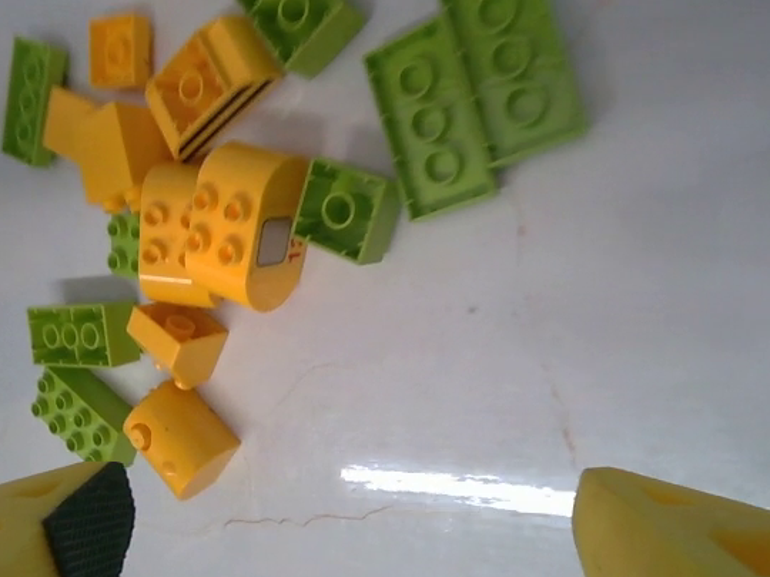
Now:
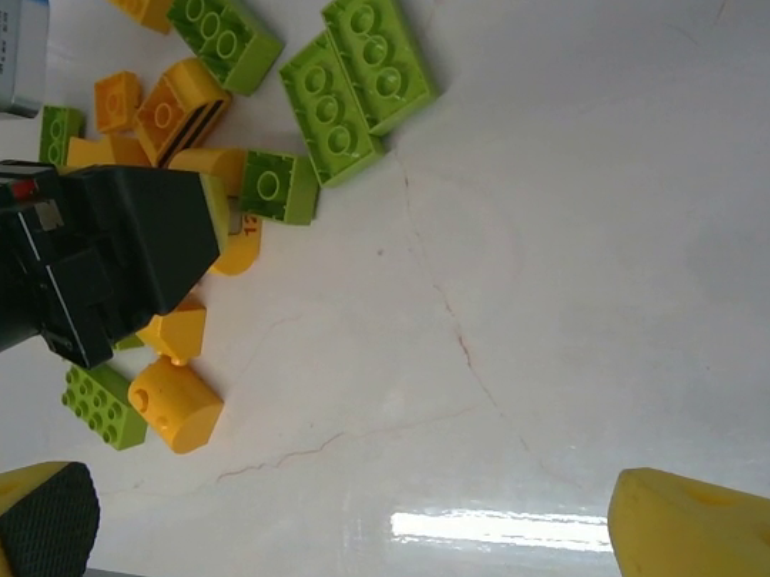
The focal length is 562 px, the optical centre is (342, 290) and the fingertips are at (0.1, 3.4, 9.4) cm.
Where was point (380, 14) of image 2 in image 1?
[521, 7]
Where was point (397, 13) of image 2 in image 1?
[547, 10]
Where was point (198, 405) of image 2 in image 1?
[213, 450]
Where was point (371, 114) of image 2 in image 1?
[493, 141]
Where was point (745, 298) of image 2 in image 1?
out of view
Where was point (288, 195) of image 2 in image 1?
[367, 229]
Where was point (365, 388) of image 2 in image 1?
[430, 462]
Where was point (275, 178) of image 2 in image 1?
[350, 203]
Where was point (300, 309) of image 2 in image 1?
[353, 357]
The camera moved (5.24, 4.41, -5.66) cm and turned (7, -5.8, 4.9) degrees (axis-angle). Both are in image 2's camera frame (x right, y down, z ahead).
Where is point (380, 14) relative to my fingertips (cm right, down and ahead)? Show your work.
In image 1: (521, 7)
Lens distortion: small
With the camera's turn undone = (521, 7) rotated by (-7, 5.8, -4.9) degrees = (552, 64)
Parallax in x = 552 - 380 = 172 px
Pixels from centre = 552 - 342 = 210 px
Depth = (focal length · move right - pixels from centre · move ahead) / parallax = (562 · 5.24 - 210 · (-5.66)) / 172 = (2944.88 - (-1188.6)) / 172 = 4133.48 / 172 = 24.0 cm
Right of the camera = (x - centre x) · depth / focal length = (380 - 342) · 24.0 / 562 = 1.6 cm
Down from the camera = (y - centre y) · depth / focal length = (14 - 290) · 24.0 / 562 = -11.8 cm
From the fingertips = (right, down, depth) - fingertips = (1.6, -11.8, 24.0) - (0.1, 3.4, 9.4) = (1.5, -15.2, 14.6) cm
If I closed now, would that point be between the fingertips? no
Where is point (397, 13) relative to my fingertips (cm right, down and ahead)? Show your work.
In image 1: (547, 10)
Lens distortion: small
With the camera's turn undone = (547, 10) rotated by (-7, 5.8, -4.9) degrees = (579, 64)
Parallax in x = 579 - 397 = 182 px
Pixels from centre = 579 - 342 = 237 px
Depth = (focal length · move right - pixels from centre · move ahead) / parallax = (562 · 5.24 - 237 · (-5.66)) / 182 = (2944.88 - (-1341.42)) / 182 = 4286.3 / 182 = 23.6 cm
Right of the camera = (x - centre x) · depth / focal length = (397 - 342) · 23.6 / 562 = 2.3 cm
Down from the camera = (y - centre y) · depth / focal length = (13 - 290) · 23.6 / 562 = -11.6 cm
From the fingertips = (right, down, depth) - fingertips = (2.3, -11.6, 23.6) - (0.1, 3.4, 9.4) = (2.2, -15.0, 14.2) cm
If I closed now, would that point be between the fingertips? no
